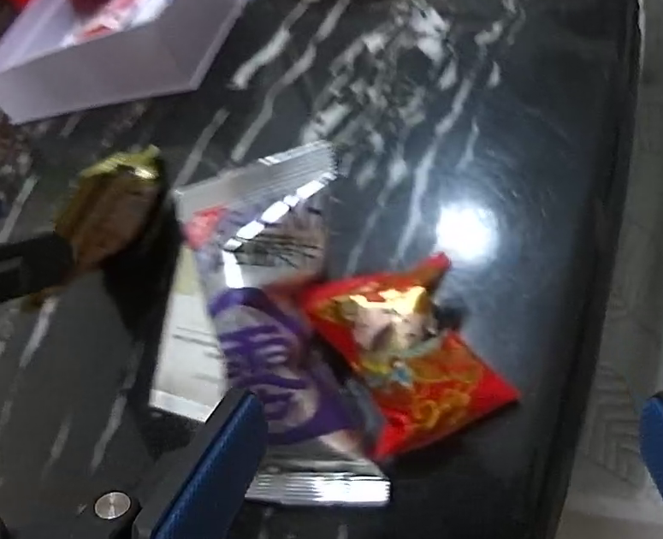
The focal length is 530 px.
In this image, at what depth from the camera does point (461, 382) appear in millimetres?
160

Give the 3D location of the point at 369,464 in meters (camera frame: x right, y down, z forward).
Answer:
(0.010, 0.065, 0.169)

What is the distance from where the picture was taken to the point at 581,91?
222 millimetres

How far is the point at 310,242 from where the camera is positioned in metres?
0.175

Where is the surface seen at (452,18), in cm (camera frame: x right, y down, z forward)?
(6.4, -14.3, 27.1)

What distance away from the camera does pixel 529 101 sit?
0.228m

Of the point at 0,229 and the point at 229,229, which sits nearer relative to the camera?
the point at 229,229

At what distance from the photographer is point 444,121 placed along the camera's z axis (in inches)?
9.38

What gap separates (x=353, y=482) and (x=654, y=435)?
104 mm

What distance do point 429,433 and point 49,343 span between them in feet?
0.709

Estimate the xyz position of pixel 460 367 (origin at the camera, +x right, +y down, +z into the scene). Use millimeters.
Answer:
(40, 32, 163)

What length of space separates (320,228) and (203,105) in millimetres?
170

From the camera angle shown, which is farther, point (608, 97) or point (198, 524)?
point (608, 97)

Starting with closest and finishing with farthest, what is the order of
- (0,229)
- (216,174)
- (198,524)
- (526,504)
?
1. (198,524)
2. (526,504)
3. (216,174)
4. (0,229)

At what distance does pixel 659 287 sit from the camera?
399 millimetres

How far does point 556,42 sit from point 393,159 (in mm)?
111

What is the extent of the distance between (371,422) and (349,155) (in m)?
0.125

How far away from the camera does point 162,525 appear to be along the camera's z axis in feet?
0.257

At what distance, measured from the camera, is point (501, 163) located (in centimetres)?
21.9

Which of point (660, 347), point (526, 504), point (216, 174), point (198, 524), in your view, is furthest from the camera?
point (660, 347)

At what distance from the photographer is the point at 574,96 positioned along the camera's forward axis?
0.222 metres

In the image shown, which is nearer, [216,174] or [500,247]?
[500,247]

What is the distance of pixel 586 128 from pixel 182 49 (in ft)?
0.781
